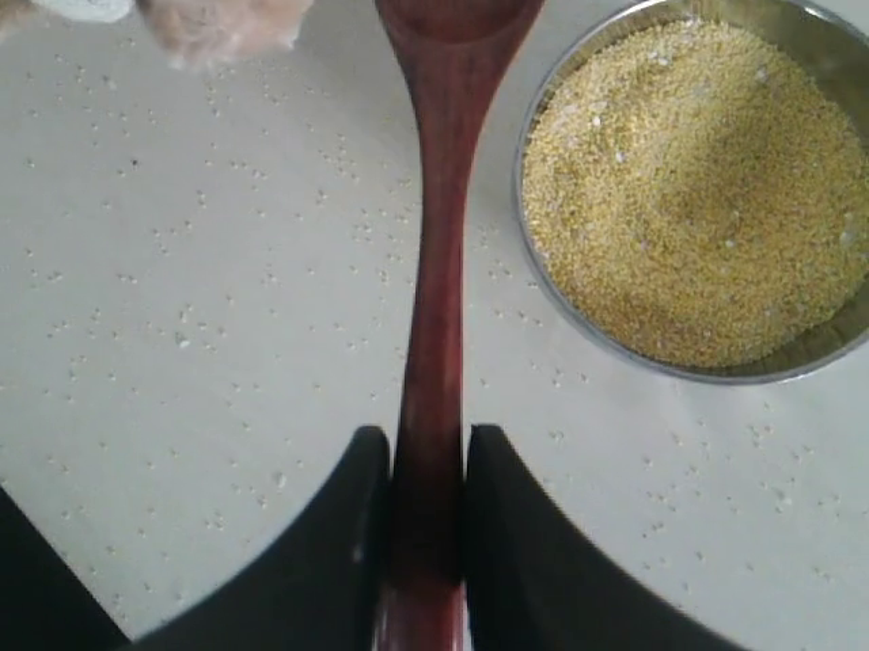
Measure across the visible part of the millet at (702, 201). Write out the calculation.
True size ≈ 12.3 cm
Opposite edges: (612, 45), (784, 344)
Size in pixels = √((784 − 612)² + (344 − 45)²) = 345 px
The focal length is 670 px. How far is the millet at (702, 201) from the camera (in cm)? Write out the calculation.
Depth = focal length × true size / size in pixels = 670 × 12.3 / 345 = 23.9 cm
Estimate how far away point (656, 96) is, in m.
0.247
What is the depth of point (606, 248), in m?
0.241
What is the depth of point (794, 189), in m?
0.252
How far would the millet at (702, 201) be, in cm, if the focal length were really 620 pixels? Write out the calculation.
Depth = focal length × true size / size in pixels = 620 × 12.3 / 345 = 22.1 cm
